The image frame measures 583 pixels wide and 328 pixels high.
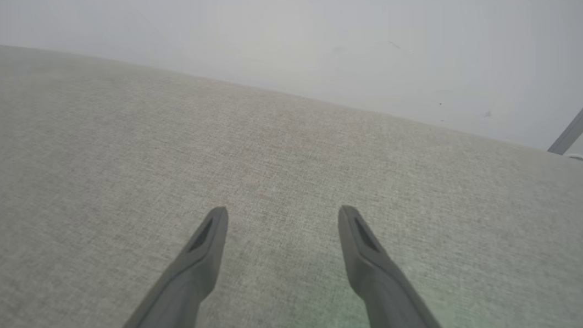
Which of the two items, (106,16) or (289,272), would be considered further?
(106,16)

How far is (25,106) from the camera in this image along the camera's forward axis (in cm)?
20.8

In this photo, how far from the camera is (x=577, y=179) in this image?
0.697ft

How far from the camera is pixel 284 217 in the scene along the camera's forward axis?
0.477 ft

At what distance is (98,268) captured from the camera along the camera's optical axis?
115 millimetres

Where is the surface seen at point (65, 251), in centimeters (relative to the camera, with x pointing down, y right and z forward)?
(4.1, -10.6, 11.9)

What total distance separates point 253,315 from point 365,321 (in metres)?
0.046

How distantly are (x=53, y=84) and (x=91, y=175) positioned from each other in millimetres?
164

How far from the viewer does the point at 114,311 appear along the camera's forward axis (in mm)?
104

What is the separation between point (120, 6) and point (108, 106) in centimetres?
31.0

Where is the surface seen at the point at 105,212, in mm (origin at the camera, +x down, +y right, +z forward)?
(25, -98, 136)

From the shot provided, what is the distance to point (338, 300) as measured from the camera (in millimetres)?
116

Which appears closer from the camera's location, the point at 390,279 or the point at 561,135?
the point at 390,279

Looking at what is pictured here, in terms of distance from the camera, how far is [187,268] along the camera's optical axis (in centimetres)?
7.8

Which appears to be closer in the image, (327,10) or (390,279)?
(390,279)

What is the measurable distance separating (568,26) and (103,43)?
674 millimetres

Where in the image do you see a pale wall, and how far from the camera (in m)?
(277, 25), 0.384 m

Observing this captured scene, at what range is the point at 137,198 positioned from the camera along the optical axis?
0.145m
